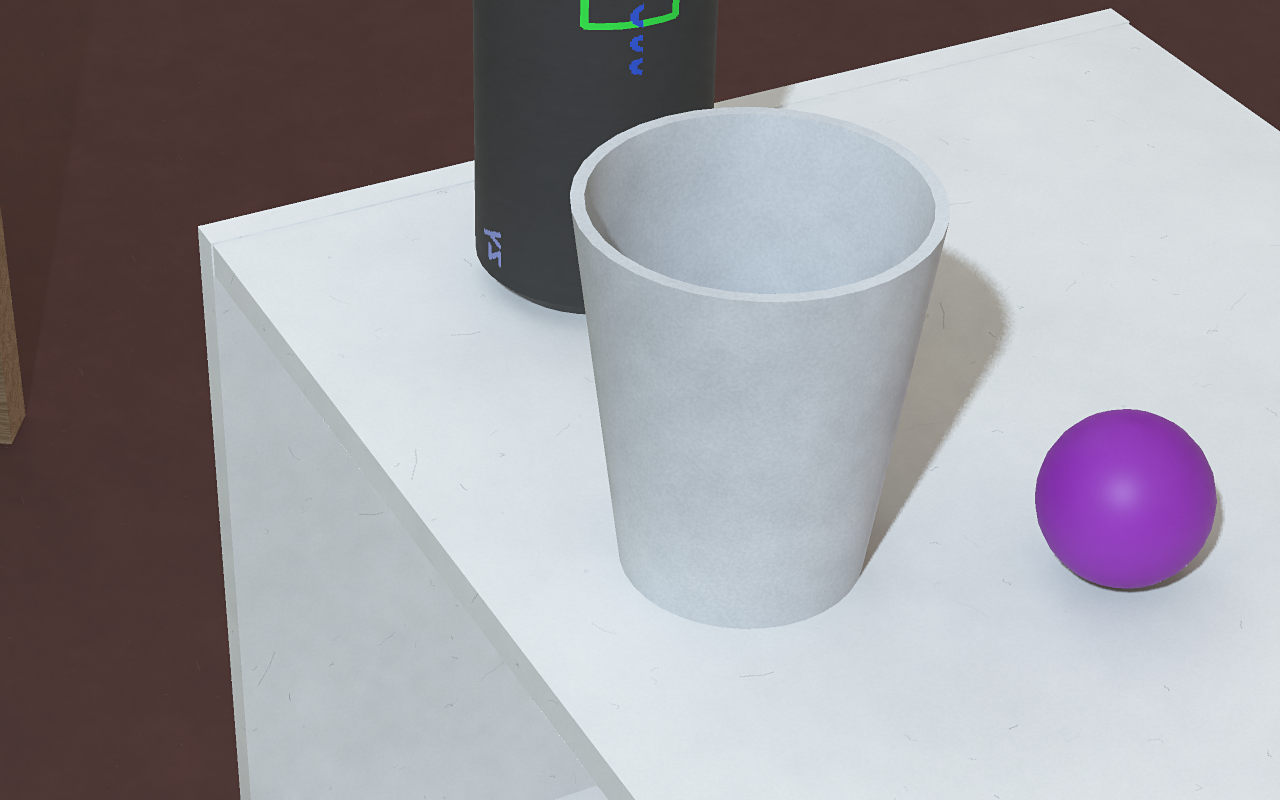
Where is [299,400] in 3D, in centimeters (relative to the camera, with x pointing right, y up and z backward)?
(-9.4, 0.0, -80.0)

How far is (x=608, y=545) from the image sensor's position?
0.657 metres

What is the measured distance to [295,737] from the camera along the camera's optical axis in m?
0.866

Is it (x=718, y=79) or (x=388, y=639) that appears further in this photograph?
(x=718, y=79)

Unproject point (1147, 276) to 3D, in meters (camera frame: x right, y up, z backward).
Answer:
(0.133, 0.032, -0.757)

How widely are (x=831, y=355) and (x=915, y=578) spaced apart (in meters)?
0.085

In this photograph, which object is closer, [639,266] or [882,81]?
[639,266]

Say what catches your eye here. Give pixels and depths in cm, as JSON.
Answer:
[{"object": "ball", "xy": [1125, 498], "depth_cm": 62.3}]

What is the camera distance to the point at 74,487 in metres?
3.007

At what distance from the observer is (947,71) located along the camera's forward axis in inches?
33.37

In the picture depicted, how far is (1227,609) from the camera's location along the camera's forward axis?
64.3 cm

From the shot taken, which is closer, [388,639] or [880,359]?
[880,359]

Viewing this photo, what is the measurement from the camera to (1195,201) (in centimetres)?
78.9

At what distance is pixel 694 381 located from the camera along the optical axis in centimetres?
58.8

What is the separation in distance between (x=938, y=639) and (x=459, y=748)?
301mm

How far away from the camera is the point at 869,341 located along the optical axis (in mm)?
587

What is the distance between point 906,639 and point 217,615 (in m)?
2.264

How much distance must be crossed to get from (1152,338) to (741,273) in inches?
5.32
